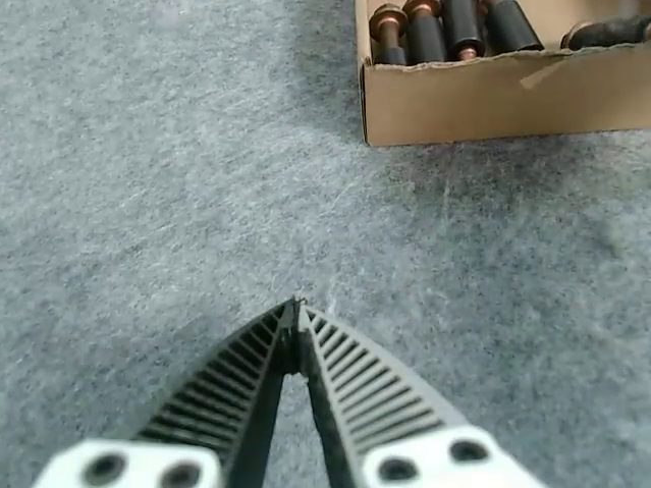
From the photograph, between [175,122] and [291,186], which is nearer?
[291,186]

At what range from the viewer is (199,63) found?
258 millimetres

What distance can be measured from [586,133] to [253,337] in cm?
18.0

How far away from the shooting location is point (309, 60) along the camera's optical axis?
24.9 cm

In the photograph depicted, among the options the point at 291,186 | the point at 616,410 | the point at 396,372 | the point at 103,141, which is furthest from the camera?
the point at 103,141

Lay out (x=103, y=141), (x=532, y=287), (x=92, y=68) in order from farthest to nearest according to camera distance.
(x=92, y=68) > (x=103, y=141) > (x=532, y=287)

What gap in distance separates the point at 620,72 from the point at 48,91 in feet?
0.94

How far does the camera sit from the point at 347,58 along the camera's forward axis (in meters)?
0.25

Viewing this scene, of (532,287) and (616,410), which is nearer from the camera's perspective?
(616,410)

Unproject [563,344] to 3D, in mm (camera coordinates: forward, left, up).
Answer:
(167, -86, -36)

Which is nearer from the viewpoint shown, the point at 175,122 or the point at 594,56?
the point at 594,56

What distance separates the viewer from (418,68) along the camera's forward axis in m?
0.17

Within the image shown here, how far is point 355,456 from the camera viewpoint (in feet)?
0.25

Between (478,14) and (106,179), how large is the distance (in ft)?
0.66

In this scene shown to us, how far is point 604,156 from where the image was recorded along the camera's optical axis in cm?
20.1

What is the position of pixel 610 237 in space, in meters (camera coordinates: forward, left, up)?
(0.183, -0.113, 0.002)

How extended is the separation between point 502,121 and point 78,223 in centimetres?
19.9

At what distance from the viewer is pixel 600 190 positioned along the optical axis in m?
0.19

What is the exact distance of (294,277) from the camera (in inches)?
7.50

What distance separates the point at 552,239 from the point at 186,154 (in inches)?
6.73

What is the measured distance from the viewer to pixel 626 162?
19.9 centimetres

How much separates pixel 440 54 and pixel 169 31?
0.531 ft

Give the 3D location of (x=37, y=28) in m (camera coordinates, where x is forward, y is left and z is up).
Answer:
(0.293, 0.184, 0.138)
